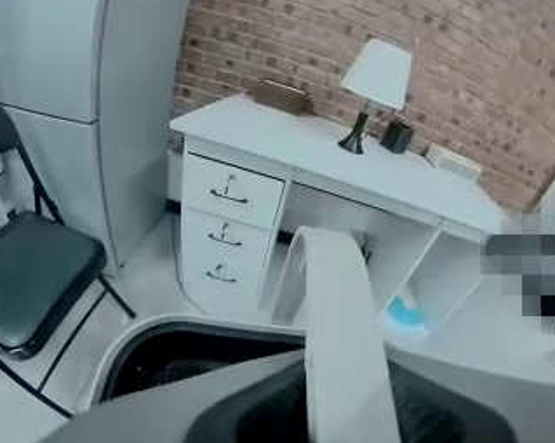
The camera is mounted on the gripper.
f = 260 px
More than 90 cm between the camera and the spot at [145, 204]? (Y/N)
Y.

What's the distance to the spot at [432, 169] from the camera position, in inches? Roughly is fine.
39 in.

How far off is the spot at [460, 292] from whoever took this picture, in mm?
Roughly 935 mm.

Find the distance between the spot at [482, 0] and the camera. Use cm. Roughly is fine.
Its depth is about 70 cm.

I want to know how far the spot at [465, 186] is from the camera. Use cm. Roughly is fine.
Somewhere near 95 cm.

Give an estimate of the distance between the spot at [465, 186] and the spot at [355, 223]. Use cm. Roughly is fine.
It comes to 56 cm.

